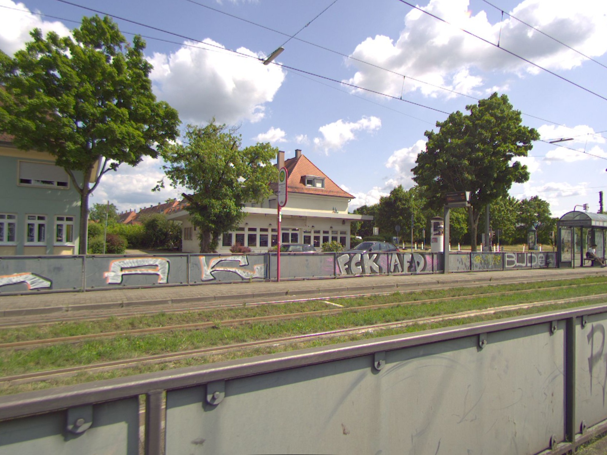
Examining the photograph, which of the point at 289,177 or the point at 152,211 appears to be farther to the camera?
the point at 289,177

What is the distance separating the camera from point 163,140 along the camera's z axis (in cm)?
2071

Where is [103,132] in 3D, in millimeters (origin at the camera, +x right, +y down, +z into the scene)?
(-8629, -3929, 15903)

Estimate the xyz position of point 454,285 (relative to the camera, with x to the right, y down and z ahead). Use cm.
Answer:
(486, 180, 1213)

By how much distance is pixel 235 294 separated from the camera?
9.19m

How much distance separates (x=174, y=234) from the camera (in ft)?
128

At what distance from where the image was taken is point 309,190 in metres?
42.2

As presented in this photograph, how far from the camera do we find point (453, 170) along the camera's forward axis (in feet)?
105

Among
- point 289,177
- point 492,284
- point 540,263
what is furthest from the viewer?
point 289,177

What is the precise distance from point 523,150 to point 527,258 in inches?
654

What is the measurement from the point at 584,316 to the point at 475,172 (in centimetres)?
2581

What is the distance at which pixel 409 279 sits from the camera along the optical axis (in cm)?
1245

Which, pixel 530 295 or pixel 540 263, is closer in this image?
pixel 530 295

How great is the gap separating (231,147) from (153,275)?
15863 millimetres

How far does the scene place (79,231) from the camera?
766 inches

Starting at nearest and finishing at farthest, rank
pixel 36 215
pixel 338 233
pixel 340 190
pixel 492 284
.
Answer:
pixel 492 284 → pixel 36 215 → pixel 338 233 → pixel 340 190

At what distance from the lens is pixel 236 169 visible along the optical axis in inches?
907

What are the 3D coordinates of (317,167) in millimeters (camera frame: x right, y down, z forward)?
(1685, -7067, 45657)

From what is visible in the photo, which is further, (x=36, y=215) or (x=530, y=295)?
(x=36, y=215)

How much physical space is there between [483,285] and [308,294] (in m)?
6.28

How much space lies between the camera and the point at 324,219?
3383cm

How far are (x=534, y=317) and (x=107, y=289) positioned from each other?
31.8 ft

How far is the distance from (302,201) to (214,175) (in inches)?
702
